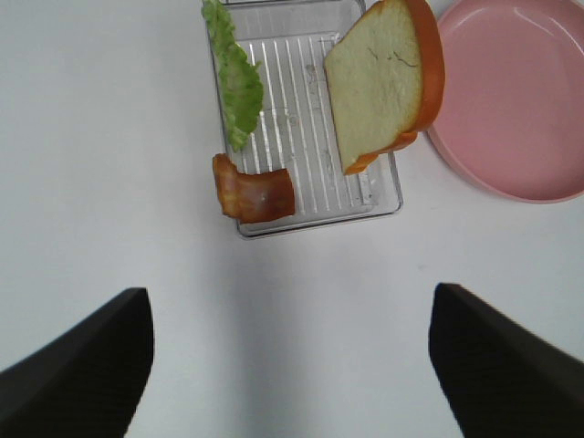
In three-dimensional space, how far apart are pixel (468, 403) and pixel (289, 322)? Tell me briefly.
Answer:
Estimated: 28.3 cm.
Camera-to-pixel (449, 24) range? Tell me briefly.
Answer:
Maybe 42.8 cm.
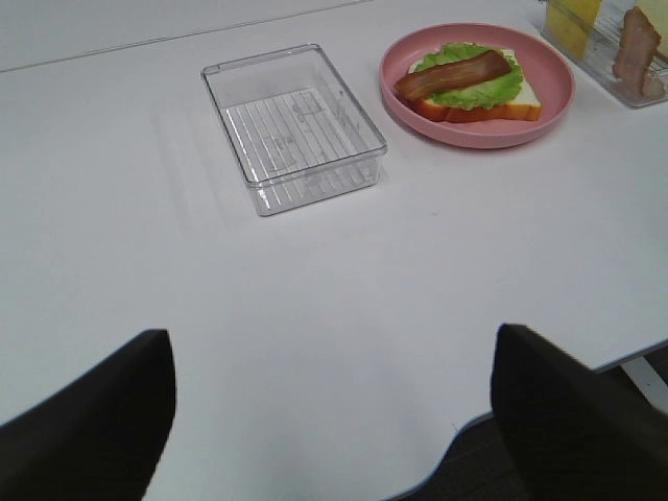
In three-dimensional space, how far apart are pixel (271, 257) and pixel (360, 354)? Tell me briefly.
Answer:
Estimated: 11.7 cm.
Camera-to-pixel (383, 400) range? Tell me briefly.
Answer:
Maybe 36.3 cm.
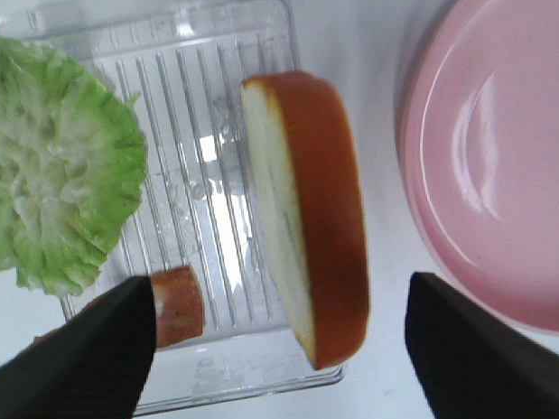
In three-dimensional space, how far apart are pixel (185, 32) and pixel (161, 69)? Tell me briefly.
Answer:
Estimated: 2.4 cm.
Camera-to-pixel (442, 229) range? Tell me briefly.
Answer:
Maybe 25.4 cm.
